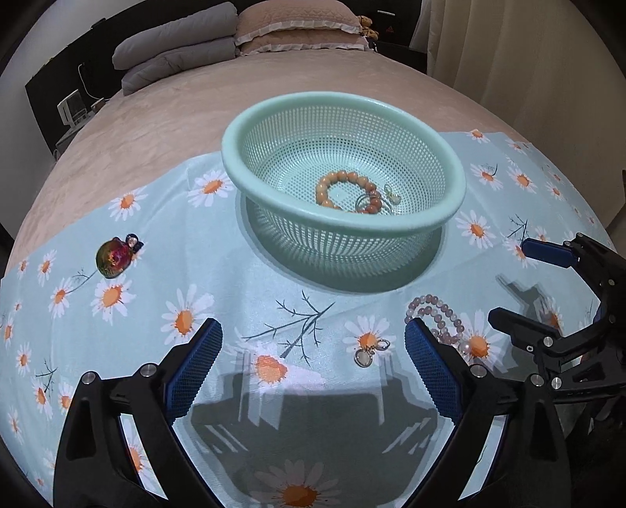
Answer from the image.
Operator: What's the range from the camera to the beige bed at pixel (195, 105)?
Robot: ~16 inches.
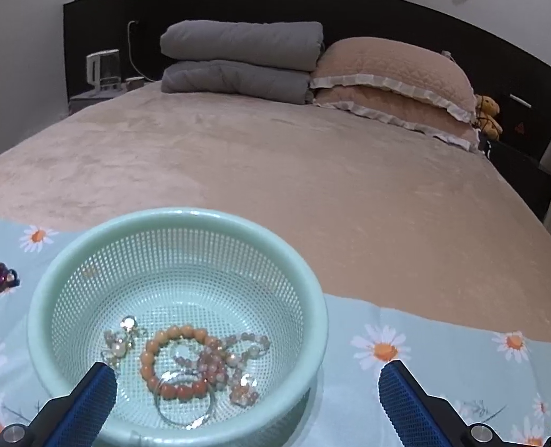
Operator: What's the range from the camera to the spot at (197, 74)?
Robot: ~46 inches.
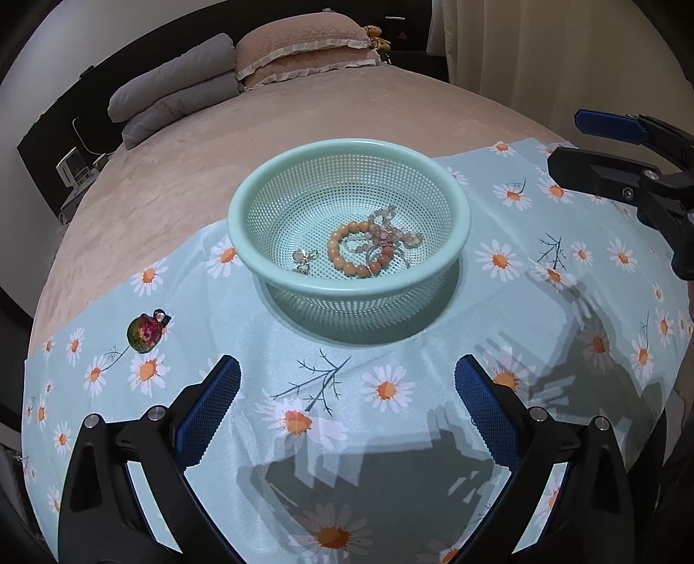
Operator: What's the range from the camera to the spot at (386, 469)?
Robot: ~6 inches.
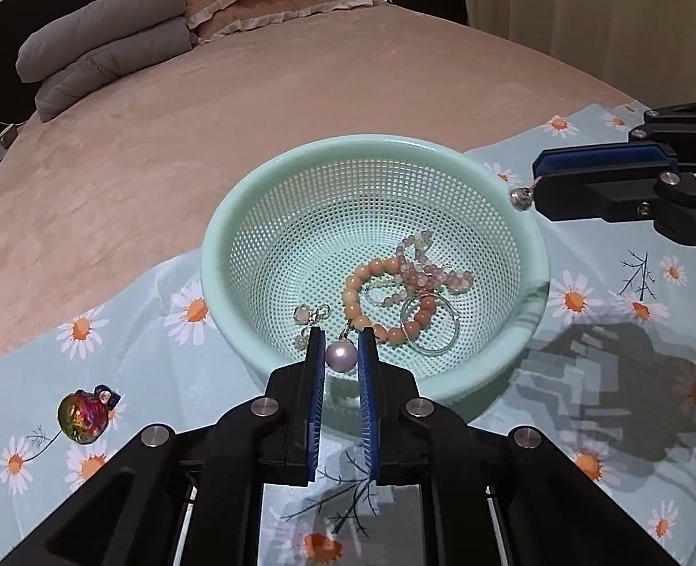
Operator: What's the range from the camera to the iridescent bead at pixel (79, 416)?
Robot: ~8 inches.
